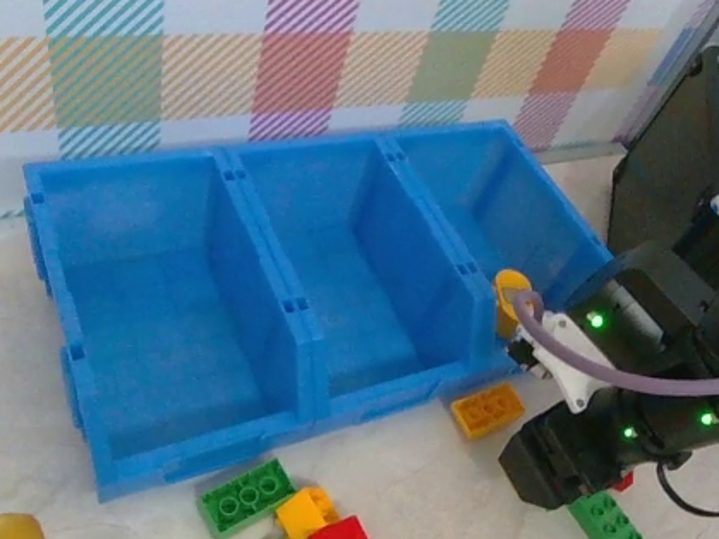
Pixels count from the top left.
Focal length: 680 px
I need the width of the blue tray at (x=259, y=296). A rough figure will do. ~25cm
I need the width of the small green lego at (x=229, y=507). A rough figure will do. ~3cm
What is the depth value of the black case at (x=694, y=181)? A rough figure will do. ~60cm
